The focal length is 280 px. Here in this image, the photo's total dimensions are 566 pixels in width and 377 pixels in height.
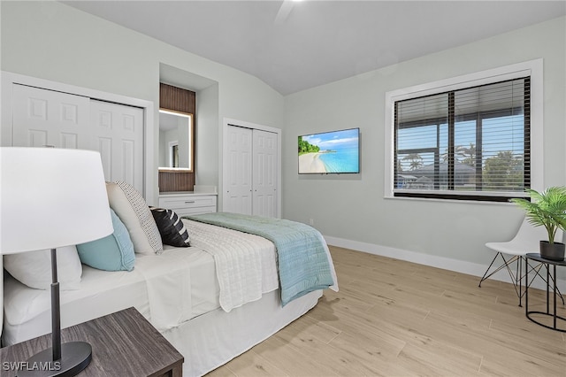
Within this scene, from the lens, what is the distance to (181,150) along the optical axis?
445cm

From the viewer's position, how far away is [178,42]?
3.57m

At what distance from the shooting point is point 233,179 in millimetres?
4383

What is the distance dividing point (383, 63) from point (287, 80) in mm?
1549

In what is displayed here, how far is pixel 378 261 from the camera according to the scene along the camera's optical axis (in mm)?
3660

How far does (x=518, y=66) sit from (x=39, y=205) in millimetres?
3982

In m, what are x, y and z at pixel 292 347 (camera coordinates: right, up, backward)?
(0.06, -1.03, -1.81)

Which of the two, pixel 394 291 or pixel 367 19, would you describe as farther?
pixel 367 19

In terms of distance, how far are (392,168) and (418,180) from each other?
372 millimetres

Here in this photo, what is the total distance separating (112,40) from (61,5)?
482 mm

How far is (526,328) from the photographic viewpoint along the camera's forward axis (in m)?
2.03

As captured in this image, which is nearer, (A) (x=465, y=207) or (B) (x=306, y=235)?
(B) (x=306, y=235)

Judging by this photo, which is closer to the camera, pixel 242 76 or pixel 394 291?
pixel 394 291

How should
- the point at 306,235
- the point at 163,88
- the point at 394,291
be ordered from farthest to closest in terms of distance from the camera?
the point at 163,88 > the point at 394,291 > the point at 306,235

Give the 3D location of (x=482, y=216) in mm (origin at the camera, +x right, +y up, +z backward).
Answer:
(2237, -312, -3123)

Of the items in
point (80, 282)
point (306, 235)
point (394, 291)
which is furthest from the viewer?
point (394, 291)

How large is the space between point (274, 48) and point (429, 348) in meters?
3.89

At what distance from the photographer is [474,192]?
3240 mm

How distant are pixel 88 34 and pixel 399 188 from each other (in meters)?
4.11

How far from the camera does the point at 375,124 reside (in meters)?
3.99

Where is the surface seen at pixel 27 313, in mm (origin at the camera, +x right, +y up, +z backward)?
(-975, -478, -1064)

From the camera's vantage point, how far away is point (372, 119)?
4.02 meters

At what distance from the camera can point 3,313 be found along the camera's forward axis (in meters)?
1.07
